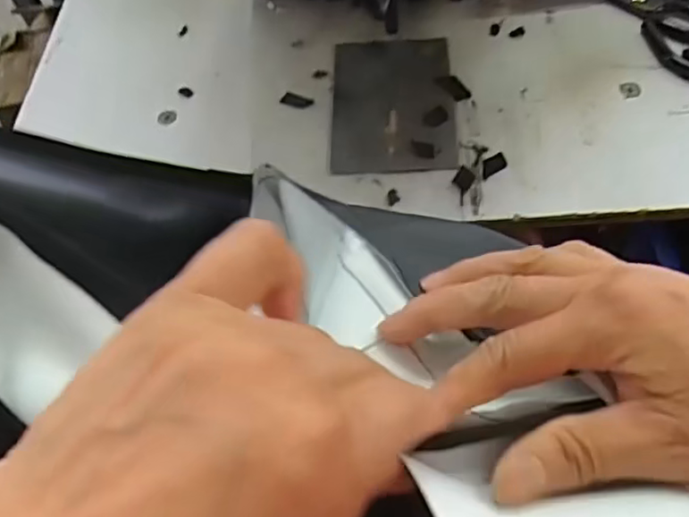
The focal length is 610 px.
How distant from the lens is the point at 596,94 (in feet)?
1.50

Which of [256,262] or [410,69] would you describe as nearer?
[256,262]

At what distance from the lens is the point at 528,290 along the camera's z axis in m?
0.22

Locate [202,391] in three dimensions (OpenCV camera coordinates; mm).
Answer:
(-31, 29, 134)

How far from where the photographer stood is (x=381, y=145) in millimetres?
451

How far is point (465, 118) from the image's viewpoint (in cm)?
45.8

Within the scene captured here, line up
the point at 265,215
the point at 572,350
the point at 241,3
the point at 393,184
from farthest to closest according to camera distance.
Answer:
the point at 241,3
the point at 393,184
the point at 265,215
the point at 572,350

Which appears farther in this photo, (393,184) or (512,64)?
(512,64)

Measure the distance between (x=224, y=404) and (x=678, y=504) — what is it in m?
0.14

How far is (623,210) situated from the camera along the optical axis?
1.309ft

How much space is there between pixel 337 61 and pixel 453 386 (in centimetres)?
36.1

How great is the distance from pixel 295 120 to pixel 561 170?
20.4cm

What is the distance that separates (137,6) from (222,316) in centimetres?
51.1

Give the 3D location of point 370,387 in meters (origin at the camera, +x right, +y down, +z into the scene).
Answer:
(0.006, 0.032, 0.152)

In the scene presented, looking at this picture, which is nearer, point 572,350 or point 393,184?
point 572,350

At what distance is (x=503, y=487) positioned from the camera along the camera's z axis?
0.19m

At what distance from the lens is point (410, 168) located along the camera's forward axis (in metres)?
0.44

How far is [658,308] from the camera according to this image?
0.19 meters

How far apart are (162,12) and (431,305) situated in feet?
1.48

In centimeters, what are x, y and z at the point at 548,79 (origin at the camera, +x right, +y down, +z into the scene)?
(15.9, -14.0, 46.8)

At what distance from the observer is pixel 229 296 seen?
6.52 inches

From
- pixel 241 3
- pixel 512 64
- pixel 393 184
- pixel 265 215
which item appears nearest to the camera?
pixel 265 215
